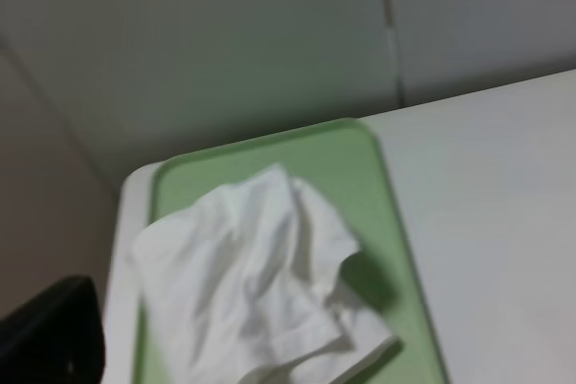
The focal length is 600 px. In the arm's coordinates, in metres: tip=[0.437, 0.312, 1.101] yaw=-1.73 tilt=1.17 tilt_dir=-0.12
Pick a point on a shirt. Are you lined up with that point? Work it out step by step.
Shirt: pixel (249, 290)
Where the gripper would land if lowered vertically: below the picture
Error right in the picture ~ -0.083 m
Error up in the picture ~ 0.185 m
Picture right, in the arm's axes = (cos(yaw), sin(yaw)) = (cos(-1.73), sin(-1.73)) = (-0.159, -0.987)
Picture up, in the arm's axes = (-sin(yaw), cos(yaw)) = (0.987, -0.159)
Move = error right * picture right + error up * picture up = -0.083 * (-0.159, -0.987) + 0.185 * (0.987, -0.159) = (0.196, 0.053) m
Target = tip + move = (0.437, 0.312) + (0.196, 0.053) = (0.633, 0.365) m
Distance to move = sqrt(0.196**2 + 0.053**2) = 0.203 m
Lined up (within 0.02 m)? 0.203 >= 0.02, so no
